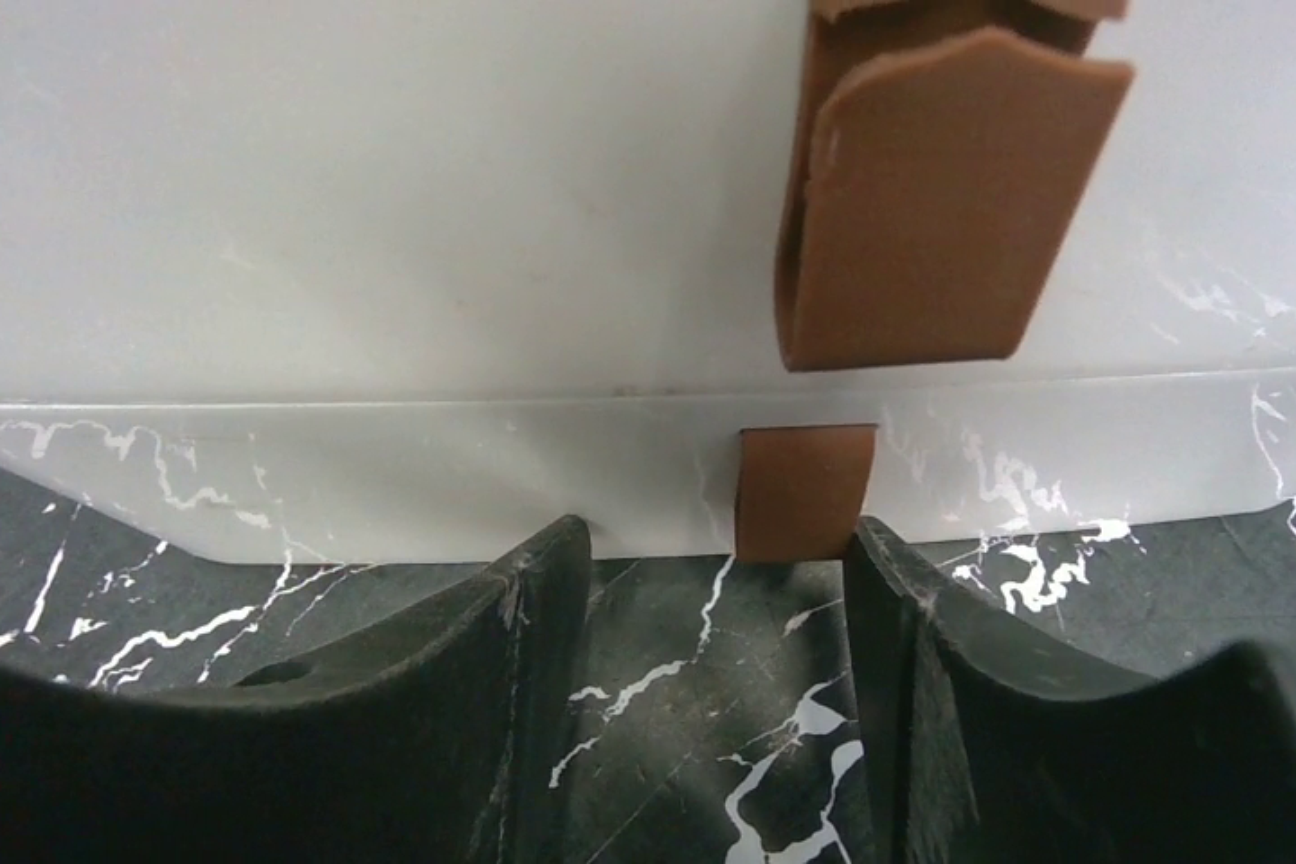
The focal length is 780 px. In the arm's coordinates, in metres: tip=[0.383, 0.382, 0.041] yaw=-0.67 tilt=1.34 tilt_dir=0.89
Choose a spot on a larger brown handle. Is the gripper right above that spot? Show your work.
Larger brown handle: pixel (933, 180)
Spot straight below the gripper: (710, 532)
Gap right in the image ≈ 0.017 m
Gap up in the image ≈ -0.007 m, ignoring height (the point only appears above the landing spot because of the viewpoint)
Image right, in the arm's axes = (cos(yaw), sin(yaw)) = (cos(-0.67), sin(-0.67)) = (0.784, -0.621)
Image up, in the arm's axes = (-sin(yaw), cos(yaw)) = (0.621, 0.784)
Move = gap right · image right + gap up · image up = 0.017 · (0.784, -0.621) + (-0.007) · (0.621, 0.784) = (0.009, -0.016) m
Goal = tip + move = (0.383, 0.382) + (0.009, -0.016) = (0.392, 0.366) m
Length of the move = √(0.009² + (-0.016)²) = 0.018 m
Lined up (within 0.02 m)? 0.018 < 0.02, so yes
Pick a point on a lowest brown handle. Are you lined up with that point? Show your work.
Lowest brown handle: pixel (805, 492)
Spot straight below the gripper: (710, 532)
Gap right in the image ≈ 0.015 m
Gap up in the image ≈ -0.003 m
Image right, in the arm's axes = (cos(yaw), sin(yaw)) = (cos(-0.67), sin(-0.67)) = (0.784, -0.621)
Image up, in the arm's axes = (-sin(yaw), cos(yaw)) = (0.621, 0.784)
Move = gap right · image right + gap up · image up = 0.015 · (0.784, -0.621) + (-0.003) · (0.621, 0.784) = (0.010, -0.012) m
Goal = tip + move = (0.383, 0.382) + (0.010, -0.012) = (0.393, 0.370) m
Length of the move = √(0.010² + (-0.012)²) = 0.016 m
Lined up (within 0.02 m)? 0.016 < 0.02, so yes
